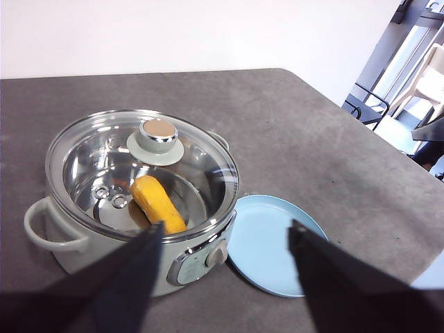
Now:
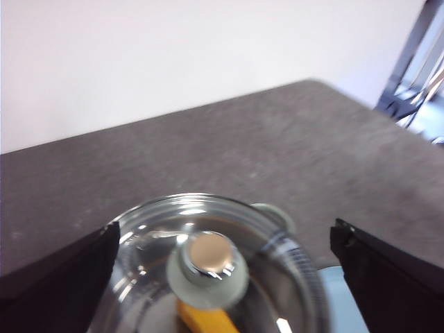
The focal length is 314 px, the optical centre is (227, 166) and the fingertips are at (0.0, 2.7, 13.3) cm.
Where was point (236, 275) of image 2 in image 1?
[174, 148]
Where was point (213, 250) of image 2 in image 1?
[161, 128]
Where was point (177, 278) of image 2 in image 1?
[133, 145]
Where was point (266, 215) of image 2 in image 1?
[210, 136]
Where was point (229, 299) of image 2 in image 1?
[168, 161]
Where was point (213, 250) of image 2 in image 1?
[161, 128]
